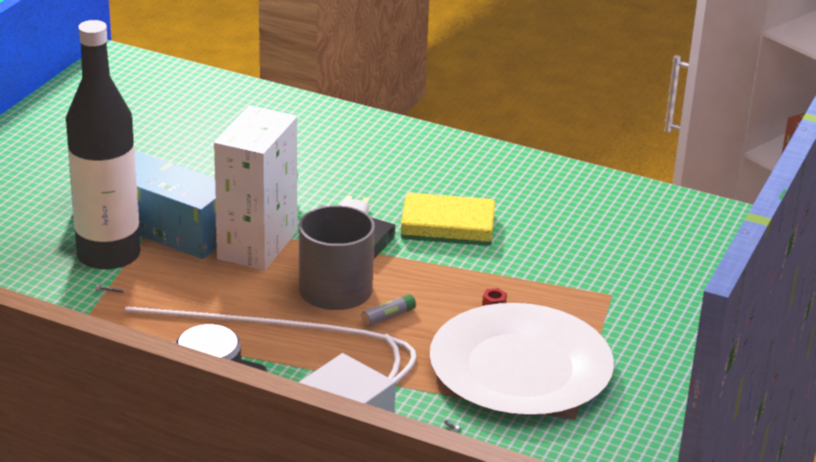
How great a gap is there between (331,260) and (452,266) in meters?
0.19

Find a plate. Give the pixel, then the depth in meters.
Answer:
(522,358), 1.932 meters

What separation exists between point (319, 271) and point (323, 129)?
1.393 feet

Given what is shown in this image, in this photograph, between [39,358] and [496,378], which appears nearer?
[39,358]

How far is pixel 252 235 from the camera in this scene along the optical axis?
204.6 centimetres

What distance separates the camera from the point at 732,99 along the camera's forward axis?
2924mm

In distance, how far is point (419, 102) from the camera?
3.72 metres

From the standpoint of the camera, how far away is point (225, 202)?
2.04 metres

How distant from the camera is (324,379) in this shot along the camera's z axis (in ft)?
5.88

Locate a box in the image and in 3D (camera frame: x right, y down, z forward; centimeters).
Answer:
(256, 187), at (-17.6, -5.1, 200.8)

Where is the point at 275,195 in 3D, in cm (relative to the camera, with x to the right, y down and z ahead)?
(-15.6, -4.1, 204.6)

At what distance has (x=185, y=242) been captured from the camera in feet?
6.84

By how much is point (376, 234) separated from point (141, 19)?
2050mm

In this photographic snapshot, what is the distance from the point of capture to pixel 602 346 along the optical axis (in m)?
1.94

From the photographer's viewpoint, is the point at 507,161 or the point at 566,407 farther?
the point at 507,161

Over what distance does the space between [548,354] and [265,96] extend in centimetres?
69.3

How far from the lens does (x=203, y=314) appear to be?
197.8 centimetres

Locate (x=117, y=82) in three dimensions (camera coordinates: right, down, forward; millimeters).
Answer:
(-411, -211, 2456)
